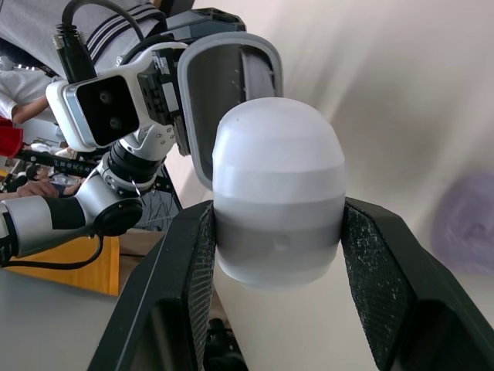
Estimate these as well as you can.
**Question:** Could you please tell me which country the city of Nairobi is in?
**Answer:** Nairobi is in Kenya.

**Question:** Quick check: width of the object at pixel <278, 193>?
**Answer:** 1.6 inches

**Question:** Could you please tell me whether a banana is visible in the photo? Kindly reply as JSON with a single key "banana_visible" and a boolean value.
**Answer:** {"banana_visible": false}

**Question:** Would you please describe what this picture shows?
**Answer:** A black gripper holds a rounded white object above a pale surface, with a white robot arm and some people in the background at the left.

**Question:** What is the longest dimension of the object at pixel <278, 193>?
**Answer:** 2.4 inches

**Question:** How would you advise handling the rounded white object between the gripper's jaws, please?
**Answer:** Grip its sides gently but firmly.

